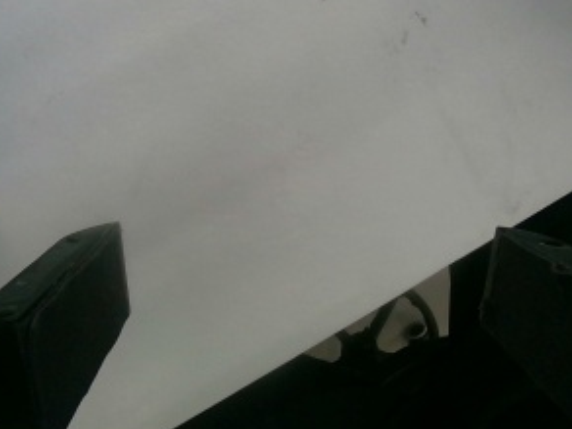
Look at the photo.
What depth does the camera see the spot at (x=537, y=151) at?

24 cm

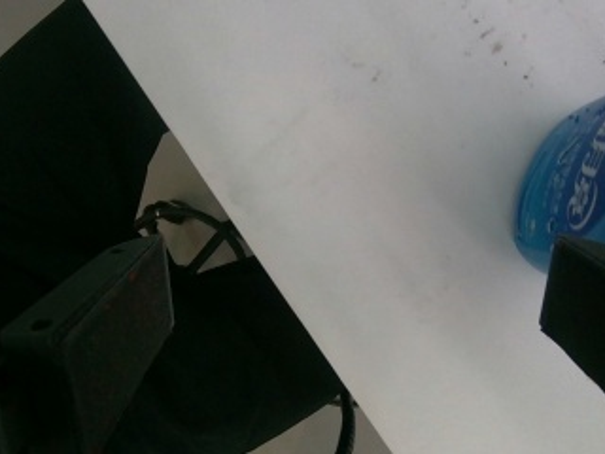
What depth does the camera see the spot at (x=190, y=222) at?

102 cm

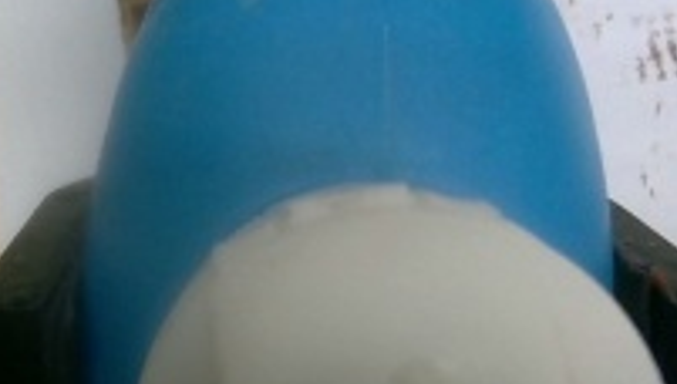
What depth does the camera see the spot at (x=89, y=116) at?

46 cm

